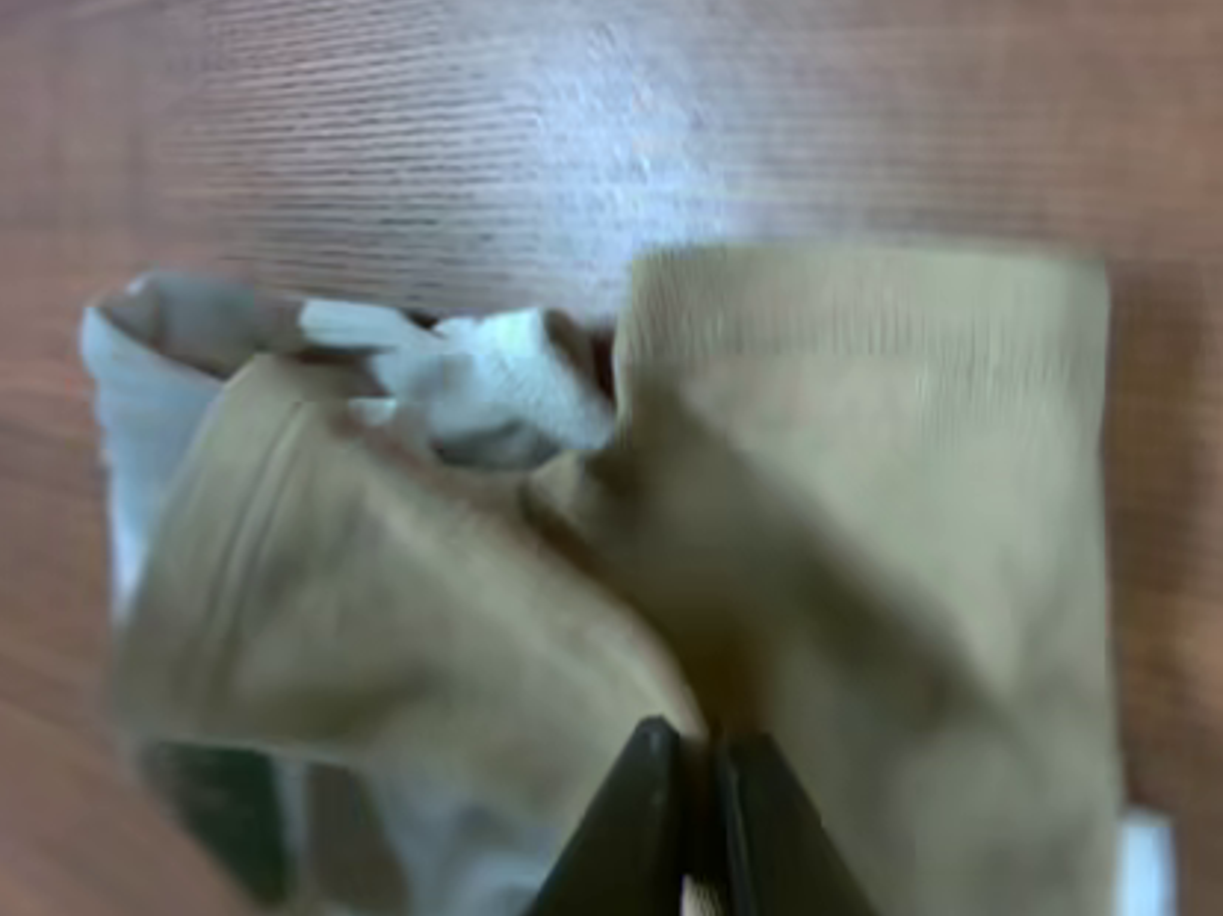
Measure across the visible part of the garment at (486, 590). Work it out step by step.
Physical size: about 13.3 cm
Edges: (132, 585), (1104, 599)
Size in pixels = sqrt((1104 - 132)^2 + (599 - 585)^2) = 972 px
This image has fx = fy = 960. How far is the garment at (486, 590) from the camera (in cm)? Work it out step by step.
Distance from the camera = focal length * physical size / size in pixels = 960 * 13.3 / 972 = 13.1 cm
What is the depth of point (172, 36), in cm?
21.0
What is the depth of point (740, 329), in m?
0.129
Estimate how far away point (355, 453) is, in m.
0.130
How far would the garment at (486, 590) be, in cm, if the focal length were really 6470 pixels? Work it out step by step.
Distance from the camera = focal length * physical size / size in pixels = 6470 * 13.3 / 972 = 88.5 cm
